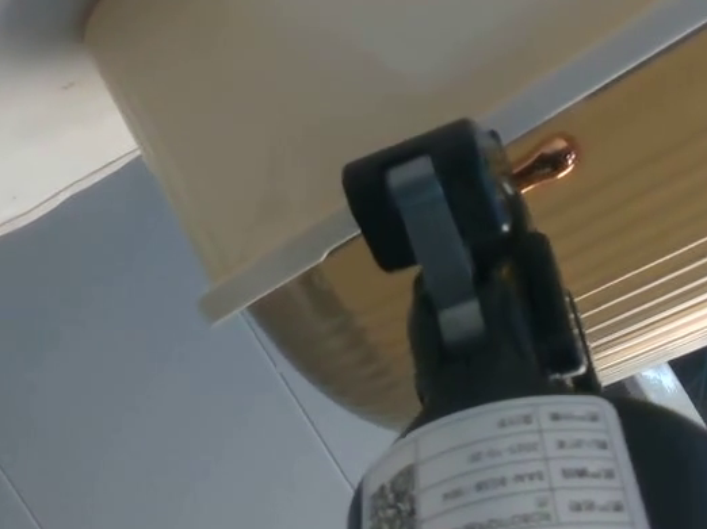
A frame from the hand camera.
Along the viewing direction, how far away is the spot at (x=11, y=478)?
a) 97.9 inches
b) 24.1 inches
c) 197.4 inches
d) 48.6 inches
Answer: d)
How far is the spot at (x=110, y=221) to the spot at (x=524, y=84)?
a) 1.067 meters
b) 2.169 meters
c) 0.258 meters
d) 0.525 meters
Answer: a)
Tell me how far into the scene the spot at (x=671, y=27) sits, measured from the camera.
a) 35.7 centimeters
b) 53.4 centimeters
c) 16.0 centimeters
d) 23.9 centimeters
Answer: d)
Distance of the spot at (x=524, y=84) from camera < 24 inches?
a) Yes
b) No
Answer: a)
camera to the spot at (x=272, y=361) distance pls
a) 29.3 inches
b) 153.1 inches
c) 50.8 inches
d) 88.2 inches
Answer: c)
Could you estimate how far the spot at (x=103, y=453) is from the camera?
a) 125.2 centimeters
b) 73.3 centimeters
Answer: a)
